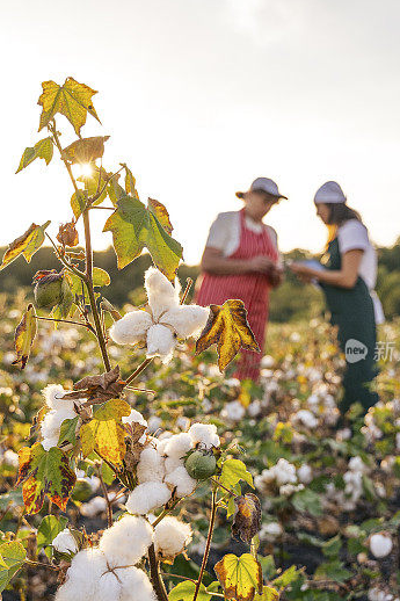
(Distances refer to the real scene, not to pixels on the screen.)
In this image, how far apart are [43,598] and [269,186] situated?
108 inches

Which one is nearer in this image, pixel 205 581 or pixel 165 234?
pixel 165 234

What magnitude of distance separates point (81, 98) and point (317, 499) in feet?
6.09

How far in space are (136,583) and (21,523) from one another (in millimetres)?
935

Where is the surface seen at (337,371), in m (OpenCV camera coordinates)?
(1.00, 0.52, 4.84)

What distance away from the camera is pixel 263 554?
285 centimetres

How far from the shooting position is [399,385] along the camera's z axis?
454 centimetres

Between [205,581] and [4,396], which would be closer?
[205,581]

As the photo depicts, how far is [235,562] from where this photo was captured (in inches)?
42.8

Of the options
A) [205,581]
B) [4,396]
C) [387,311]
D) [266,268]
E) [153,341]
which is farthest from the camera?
[387,311]

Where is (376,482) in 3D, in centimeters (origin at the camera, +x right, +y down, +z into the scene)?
(84, 87, 317)

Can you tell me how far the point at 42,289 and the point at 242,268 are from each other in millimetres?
3061

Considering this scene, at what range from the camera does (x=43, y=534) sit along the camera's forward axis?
1135 millimetres

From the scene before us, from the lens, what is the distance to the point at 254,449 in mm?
2663

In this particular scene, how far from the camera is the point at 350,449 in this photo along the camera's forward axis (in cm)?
290

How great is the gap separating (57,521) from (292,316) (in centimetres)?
2232

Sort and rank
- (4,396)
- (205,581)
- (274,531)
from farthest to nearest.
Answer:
(4,396) > (274,531) > (205,581)

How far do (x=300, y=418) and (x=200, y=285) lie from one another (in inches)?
46.5

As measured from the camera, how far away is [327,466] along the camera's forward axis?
3247mm

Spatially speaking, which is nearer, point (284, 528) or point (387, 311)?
point (284, 528)

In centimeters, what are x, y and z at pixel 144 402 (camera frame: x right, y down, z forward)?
(-29, 53, 354)

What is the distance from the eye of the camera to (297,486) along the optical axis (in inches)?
95.2

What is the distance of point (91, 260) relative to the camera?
0.97 metres
